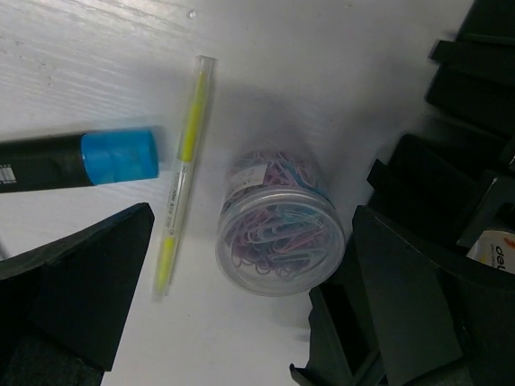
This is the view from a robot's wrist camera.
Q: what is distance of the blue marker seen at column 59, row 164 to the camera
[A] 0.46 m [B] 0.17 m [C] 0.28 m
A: B
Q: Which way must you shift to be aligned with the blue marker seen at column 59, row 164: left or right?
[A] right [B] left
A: B
